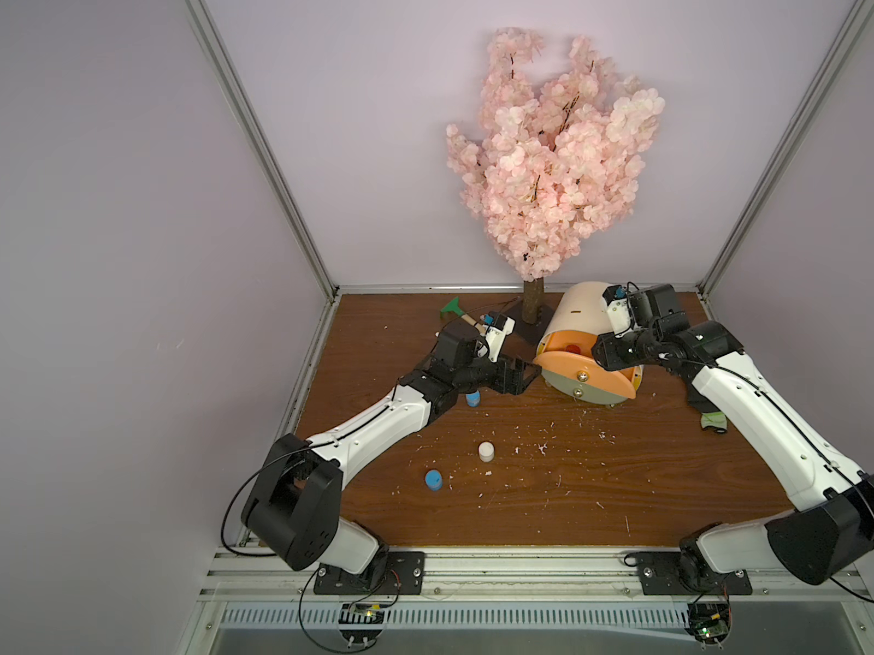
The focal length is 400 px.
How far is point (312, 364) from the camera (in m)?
1.10
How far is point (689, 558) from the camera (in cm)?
65.5
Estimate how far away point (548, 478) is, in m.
0.86
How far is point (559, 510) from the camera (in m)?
0.83
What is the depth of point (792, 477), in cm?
43.2
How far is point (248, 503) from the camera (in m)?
0.45
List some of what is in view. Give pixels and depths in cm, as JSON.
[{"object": "pink cherry blossom tree", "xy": [550, 165], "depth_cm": 64.1}]
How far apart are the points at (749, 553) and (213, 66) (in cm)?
123.1
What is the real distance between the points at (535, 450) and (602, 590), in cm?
28.7
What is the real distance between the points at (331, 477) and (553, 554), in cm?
53.7
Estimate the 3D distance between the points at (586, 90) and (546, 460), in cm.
75.2
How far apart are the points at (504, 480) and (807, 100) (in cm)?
102.5
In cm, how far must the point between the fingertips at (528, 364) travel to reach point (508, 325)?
11.4
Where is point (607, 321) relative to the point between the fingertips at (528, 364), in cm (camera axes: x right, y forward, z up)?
13.2, -10.5, 8.9
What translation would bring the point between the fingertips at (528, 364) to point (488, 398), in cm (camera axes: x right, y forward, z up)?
-8.6, 16.5, -10.1
